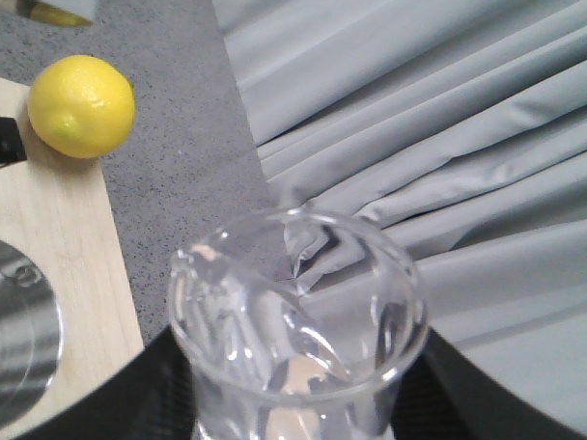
more distant: the spot at pixel [56, 100] or the spot at pixel [562, 104]: the spot at pixel [562, 104]
distant one of the spot at pixel [136, 336], the spot at pixel [485, 224]: the spot at pixel [485, 224]
the spot at pixel [137, 315] z distance from camera: 0.382 meters
the spot at pixel [136, 336] / the spot at pixel [485, 224] distance: 0.407 meters
the spot at pixel [528, 44] observed depth: 0.546 meters
